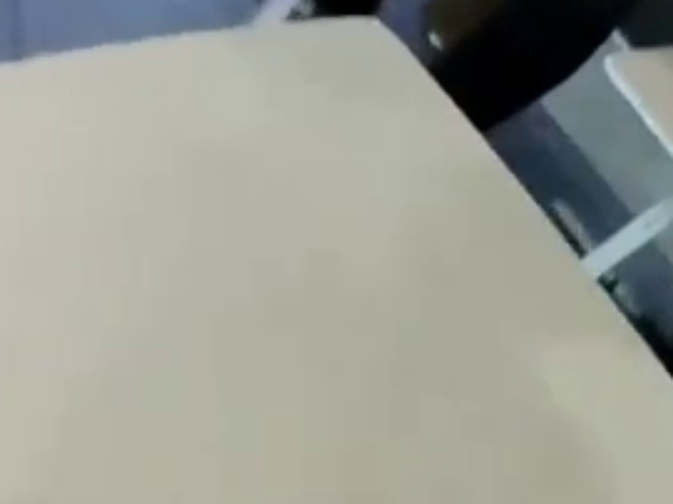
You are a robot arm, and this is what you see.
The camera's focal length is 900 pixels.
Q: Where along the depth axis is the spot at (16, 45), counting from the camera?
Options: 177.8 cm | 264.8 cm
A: 177.8 cm
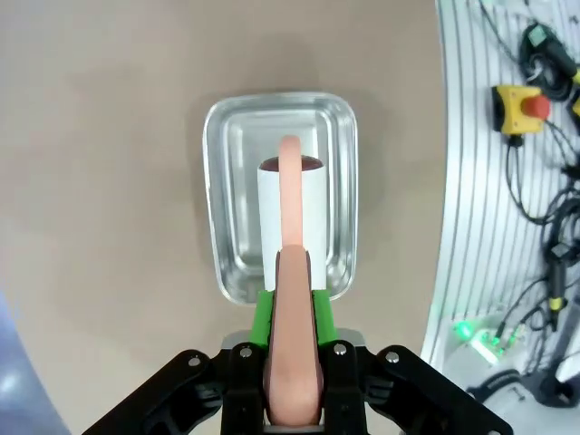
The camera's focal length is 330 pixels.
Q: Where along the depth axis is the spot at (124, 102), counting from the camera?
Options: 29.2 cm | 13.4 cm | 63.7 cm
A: 29.2 cm
